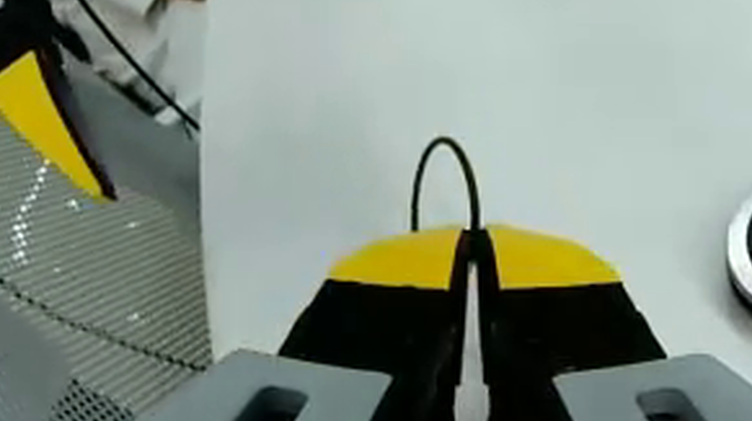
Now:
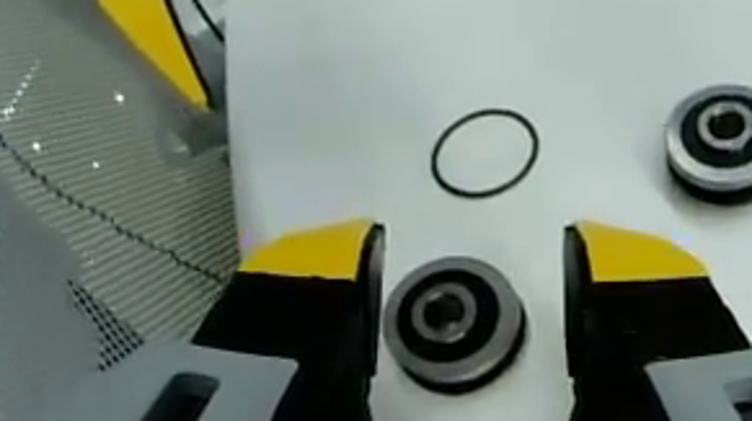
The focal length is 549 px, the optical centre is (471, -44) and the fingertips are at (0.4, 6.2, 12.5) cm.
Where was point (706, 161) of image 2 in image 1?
out of view
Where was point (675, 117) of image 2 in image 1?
[738, 219]
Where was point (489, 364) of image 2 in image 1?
out of view
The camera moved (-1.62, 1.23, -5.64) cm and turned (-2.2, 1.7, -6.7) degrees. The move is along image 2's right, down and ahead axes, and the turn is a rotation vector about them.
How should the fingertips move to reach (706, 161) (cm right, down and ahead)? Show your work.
Same point in image 1: out of view, so can't triangulate
Depth by eye ≈ 15.4 cm
Right of the camera ≈ 7.5 cm
Down from the camera ≈ 6.5 cm
Offset = (right, down, depth) - fingertips = (7.5, 6.5, 15.4) - (0.4, 6.2, 12.5) = (7.1, 0.3, 2.9) cm
Is that point where the fingertips would close? no
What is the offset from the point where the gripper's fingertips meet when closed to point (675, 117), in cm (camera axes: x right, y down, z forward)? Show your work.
Same point in image 1: (738, 219)
Lens distortion: too large to triangulate
Depth by eye ≈ 17.3 cm
Right of the camera ≈ 7.0 cm
Down from the camera ≈ 5.5 cm
Offset = (right, down, depth) - fingertips = (7.0, 5.5, 17.3) - (0.4, 6.2, 12.5) = (6.6, -0.7, 4.8) cm
Is that point where the fingertips would close? no
